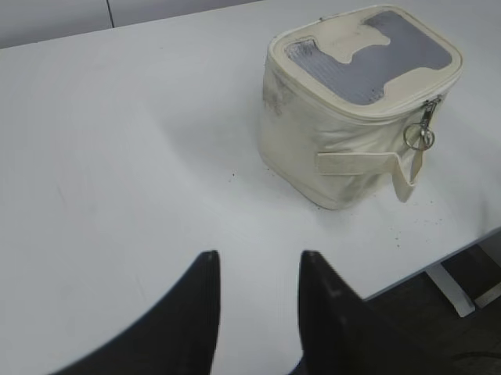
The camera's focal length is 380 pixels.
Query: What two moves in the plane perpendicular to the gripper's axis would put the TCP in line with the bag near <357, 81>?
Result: Right 9.3 cm; up 2.9 cm
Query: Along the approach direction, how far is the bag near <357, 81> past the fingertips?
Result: 26.0 cm
